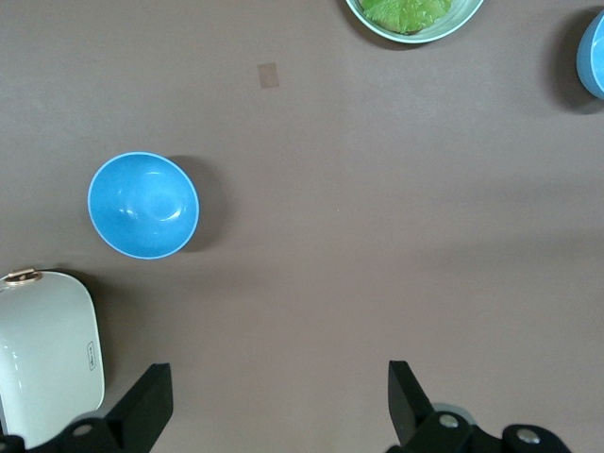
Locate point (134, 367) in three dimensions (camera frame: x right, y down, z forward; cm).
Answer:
(-26.1, 21.0, 55.6)

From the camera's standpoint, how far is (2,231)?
50.0 cm

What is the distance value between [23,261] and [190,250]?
234 mm

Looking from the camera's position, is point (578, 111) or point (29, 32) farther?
point (578, 111)

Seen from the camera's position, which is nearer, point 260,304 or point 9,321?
point 9,321

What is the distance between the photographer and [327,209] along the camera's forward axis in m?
0.52

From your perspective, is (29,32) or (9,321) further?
(29,32)

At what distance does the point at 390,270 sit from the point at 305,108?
0.855ft

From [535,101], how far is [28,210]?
709mm

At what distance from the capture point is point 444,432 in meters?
0.10

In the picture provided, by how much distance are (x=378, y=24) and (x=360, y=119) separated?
114mm

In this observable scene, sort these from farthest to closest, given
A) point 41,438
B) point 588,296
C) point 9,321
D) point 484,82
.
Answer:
point 588,296 > point 484,82 > point 41,438 > point 9,321

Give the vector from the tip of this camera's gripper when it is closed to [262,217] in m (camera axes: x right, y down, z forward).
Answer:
(-0.049, -0.081, 0.350)

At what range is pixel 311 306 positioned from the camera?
548 mm

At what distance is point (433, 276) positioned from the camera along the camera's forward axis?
1.793 ft

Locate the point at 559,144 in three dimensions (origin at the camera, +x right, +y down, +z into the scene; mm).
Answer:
(358, -121, 511)

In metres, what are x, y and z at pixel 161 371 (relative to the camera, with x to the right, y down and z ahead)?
(-0.055, 0.054, 0.140)

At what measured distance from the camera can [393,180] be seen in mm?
511

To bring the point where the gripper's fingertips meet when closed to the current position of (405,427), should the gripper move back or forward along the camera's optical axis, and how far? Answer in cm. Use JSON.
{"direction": "back", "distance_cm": 4.2}

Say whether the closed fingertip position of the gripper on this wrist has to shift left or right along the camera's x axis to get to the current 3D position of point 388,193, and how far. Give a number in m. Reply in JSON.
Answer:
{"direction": "right", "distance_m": 0.128}

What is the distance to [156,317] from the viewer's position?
1.770 ft

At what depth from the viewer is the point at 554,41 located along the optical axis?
0.48 metres

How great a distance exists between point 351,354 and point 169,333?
0.918 feet

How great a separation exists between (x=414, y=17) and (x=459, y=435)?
0.47 m

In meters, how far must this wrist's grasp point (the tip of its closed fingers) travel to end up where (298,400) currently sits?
0.47

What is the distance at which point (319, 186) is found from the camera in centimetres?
50.8

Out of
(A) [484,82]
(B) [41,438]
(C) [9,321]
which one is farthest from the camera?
(A) [484,82]
